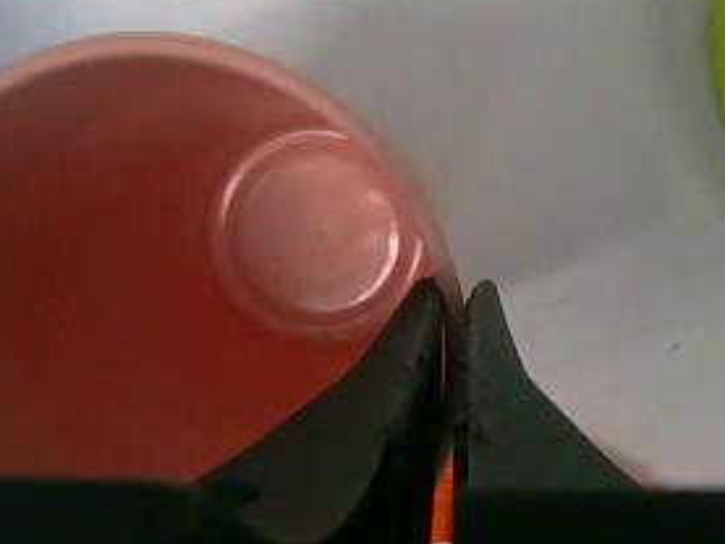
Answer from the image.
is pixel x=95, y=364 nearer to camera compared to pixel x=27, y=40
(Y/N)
Y
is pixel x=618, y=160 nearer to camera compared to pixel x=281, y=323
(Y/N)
N
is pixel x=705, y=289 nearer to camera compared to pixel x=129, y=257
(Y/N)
N
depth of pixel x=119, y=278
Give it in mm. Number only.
191
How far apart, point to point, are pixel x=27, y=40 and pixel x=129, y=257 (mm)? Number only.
109
